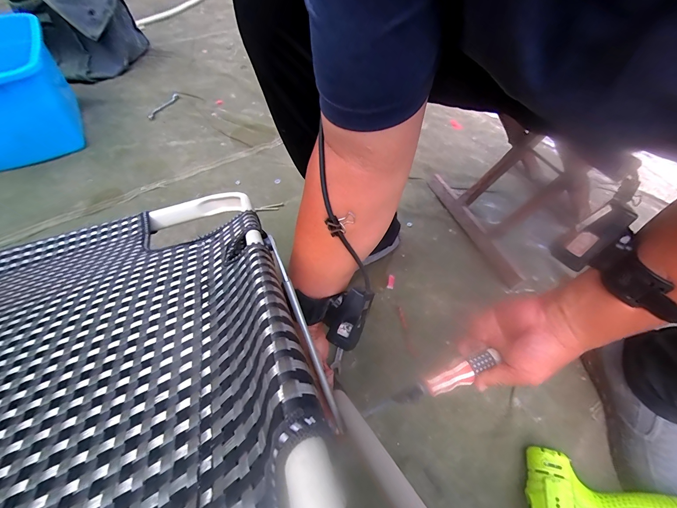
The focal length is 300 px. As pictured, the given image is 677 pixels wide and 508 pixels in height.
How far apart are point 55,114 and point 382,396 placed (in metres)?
1.15

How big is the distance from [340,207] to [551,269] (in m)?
0.52

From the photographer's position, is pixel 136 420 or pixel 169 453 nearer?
pixel 169 453

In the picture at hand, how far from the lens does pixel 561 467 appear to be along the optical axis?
0.37 metres

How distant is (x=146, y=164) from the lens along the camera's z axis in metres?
0.76

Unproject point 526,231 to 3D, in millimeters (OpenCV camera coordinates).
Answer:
(415, -51, 668)

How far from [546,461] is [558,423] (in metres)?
0.09

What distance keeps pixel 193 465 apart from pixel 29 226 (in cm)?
78.6

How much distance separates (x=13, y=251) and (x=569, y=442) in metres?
0.81

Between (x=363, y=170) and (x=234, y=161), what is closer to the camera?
(x=363, y=170)

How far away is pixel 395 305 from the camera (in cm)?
55.4

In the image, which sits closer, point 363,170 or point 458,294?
point 363,170

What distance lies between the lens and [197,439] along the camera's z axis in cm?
14.9

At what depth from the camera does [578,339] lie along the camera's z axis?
310 millimetres

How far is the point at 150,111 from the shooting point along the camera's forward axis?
903mm

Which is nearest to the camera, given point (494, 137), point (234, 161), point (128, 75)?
point (234, 161)

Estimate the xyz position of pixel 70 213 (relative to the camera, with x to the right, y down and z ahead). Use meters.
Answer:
(-0.593, -0.089, 0.672)

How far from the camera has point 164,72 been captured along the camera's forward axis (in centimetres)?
109.1

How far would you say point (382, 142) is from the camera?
0.25m

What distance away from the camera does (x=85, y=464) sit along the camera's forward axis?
157 mm

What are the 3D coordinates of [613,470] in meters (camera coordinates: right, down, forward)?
(0.371, 0.293, 0.407)

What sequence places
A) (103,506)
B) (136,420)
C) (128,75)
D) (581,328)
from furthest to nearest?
(128,75)
(581,328)
(136,420)
(103,506)

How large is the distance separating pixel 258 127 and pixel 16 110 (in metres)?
0.58
